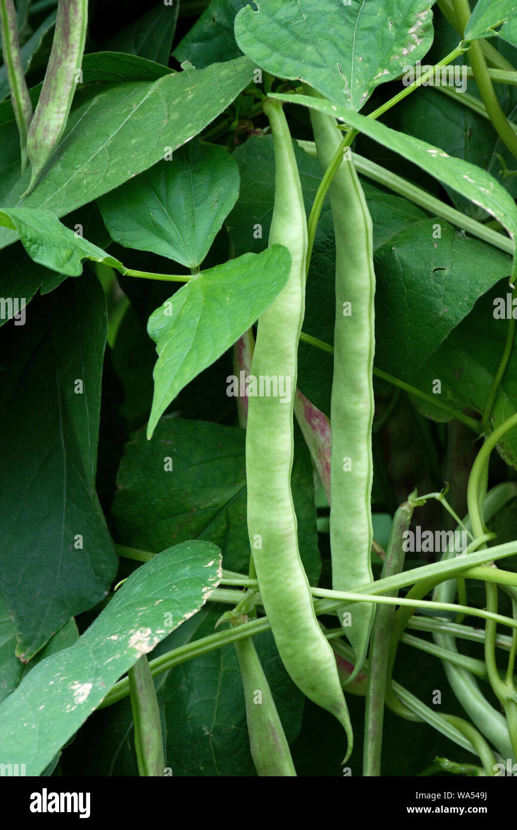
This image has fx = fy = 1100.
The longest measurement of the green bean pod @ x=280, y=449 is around 0.176 m.
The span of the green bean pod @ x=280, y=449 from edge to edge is 0.012 m.
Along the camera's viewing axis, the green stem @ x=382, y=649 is 0.332 m out.
